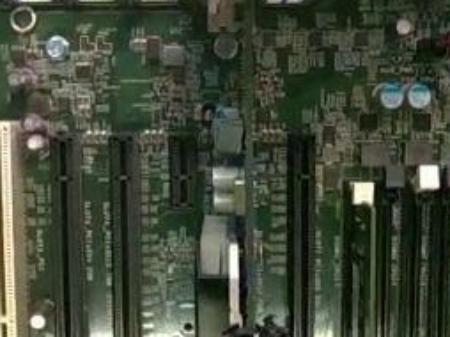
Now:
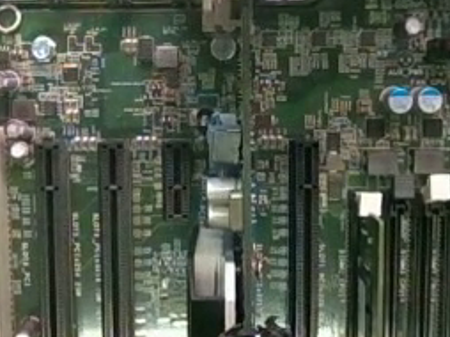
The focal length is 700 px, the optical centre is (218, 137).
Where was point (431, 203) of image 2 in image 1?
[420, 192]
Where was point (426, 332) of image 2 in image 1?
[416, 314]
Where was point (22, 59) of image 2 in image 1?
[37, 57]
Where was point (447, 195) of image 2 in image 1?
[435, 185]
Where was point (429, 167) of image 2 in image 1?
[419, 159]
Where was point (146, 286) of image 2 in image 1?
[153, 271]
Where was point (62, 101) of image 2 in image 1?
[75, 97]
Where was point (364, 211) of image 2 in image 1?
[357, 200]
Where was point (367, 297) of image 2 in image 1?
[361, 280]
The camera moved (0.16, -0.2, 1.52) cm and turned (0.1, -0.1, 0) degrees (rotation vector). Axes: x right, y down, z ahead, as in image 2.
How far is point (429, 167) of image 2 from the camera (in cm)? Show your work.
In image 1: (419, 159)
Lens distortion: small
Without the rotation = (419, 159) rotated by (-0.1, 0.1, 0) degrees = (420, 160)
Disparity in x = 420 - 429 = -9 px, too small to triangulate
Estimated depth: about 22.6 cm
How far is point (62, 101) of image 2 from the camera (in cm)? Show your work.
In image 1: (75, 97)
Lens distortion: small
Without the rotation = (75, 97) rotated by (-0.1, 0.1, 0) degrees = (76, 98)
Disparity in x = 76 - 62 = 14 px
Pixels from centre = 76 - 218 = -142 px
Depth = (focal length * move right - pixels from centre * move ahead) / disparity = (700 * 0.16 - (-142) * 1.52) / 14 = (112 - (-215.84)) / 14 = 327.84 / 14 = 23.4 cm
